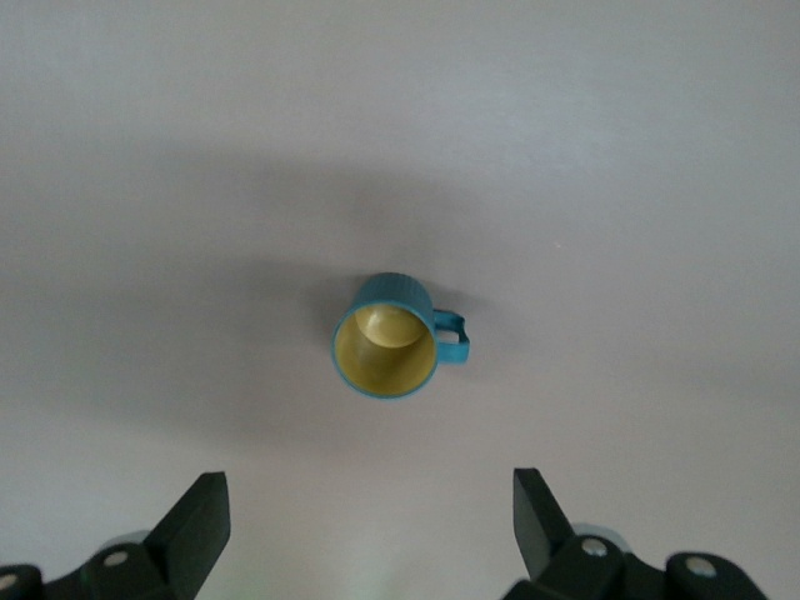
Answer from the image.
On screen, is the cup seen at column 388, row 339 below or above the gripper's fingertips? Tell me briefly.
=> In the 2D image, the cup seen at column 388, row 339 is above the gripper's fingertips.
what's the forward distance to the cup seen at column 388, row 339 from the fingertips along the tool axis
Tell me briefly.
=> Around 30.2 centimeters to go.
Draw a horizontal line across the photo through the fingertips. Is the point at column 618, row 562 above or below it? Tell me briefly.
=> The point at column 618, row 562 appears below the fingertips in the photo.
